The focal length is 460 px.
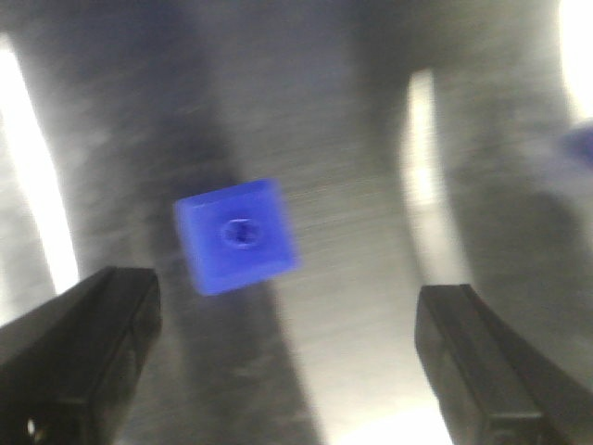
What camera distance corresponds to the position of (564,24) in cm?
36.7

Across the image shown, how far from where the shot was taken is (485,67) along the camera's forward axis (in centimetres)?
34.2

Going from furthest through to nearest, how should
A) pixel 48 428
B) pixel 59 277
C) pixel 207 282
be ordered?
pixel 59 277, pixel 207 282, pixel 48 428

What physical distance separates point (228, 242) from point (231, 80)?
5.02 inches

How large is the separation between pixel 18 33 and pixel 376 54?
8.78 inches

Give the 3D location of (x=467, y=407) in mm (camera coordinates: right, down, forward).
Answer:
(32, 36, 80)

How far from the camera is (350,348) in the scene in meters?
0.277

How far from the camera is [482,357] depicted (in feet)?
0.280

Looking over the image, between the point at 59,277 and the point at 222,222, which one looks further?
the point at 59,277

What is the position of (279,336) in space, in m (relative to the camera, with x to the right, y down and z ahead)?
(-0.004, 0.079, 0.267)

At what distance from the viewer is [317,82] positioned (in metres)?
0.303

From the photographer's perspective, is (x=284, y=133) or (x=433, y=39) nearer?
(x=284, y=133)

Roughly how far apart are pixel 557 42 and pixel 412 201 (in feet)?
0.615

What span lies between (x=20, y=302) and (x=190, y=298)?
0.285ft

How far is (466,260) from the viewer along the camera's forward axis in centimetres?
30.5

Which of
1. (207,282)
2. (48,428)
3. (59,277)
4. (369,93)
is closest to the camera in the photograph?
(48,428)

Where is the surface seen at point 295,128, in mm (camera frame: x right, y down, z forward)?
(6, -47, 293)

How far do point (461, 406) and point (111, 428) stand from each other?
64mm

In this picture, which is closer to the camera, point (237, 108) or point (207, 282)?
point (207, 282)

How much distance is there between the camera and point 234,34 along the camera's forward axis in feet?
0.970

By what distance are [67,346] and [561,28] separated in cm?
41.6

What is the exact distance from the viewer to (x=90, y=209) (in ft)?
0.843

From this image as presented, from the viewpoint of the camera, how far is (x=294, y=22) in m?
0.308
